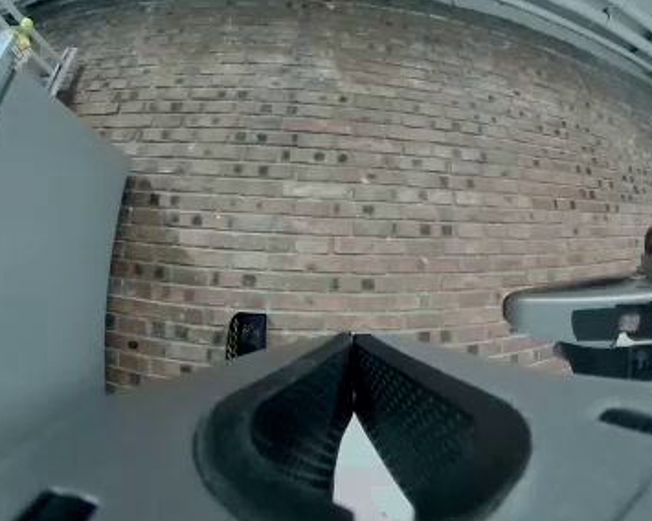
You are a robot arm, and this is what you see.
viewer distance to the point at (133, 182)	0.823m.
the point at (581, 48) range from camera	1.017m.
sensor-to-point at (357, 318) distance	0.855m.
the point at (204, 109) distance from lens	0.850m.
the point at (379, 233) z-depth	0.870m.
